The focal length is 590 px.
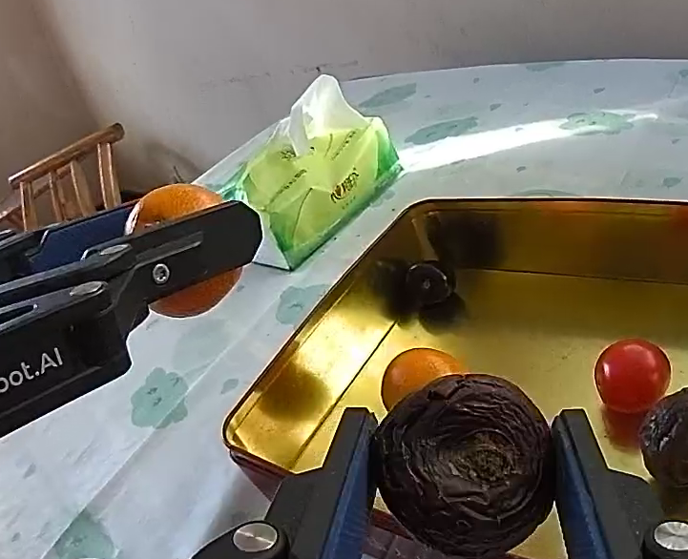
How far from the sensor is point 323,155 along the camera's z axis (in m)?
0.432

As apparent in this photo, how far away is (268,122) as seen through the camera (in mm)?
1376

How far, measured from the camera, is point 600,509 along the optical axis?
78 millimetres

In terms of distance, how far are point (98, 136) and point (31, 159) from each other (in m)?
1.695

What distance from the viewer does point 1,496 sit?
348 mm

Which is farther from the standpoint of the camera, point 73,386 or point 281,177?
point 281,177

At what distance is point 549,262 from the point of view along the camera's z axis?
297mm

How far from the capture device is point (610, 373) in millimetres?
209

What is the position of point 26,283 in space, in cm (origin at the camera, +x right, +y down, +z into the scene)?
(-7.2, 0.1, 11.8)

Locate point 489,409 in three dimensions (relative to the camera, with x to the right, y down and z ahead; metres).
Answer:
(0.028, 0.025, 0.110)

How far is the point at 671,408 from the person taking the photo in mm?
169

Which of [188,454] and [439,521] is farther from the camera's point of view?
[188,454]

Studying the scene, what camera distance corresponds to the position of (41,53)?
2419 mm

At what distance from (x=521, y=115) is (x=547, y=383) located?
31.4 cm

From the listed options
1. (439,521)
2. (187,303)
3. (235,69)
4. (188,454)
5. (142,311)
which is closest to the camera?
(439,521)

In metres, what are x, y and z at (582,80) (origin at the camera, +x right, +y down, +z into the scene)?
(0.220, -0.191, 0.500)

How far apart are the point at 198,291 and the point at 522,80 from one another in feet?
1.590

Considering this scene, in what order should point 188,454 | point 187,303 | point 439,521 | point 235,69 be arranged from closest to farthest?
point 439,521 → point 187,303 → point 188,454 → point 235,69

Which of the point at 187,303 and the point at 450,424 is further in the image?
the point at 187,303

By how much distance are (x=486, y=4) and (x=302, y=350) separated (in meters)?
0.655

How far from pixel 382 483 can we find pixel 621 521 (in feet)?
0.160

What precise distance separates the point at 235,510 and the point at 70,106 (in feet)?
9.263

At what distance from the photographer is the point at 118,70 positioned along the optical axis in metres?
1.953
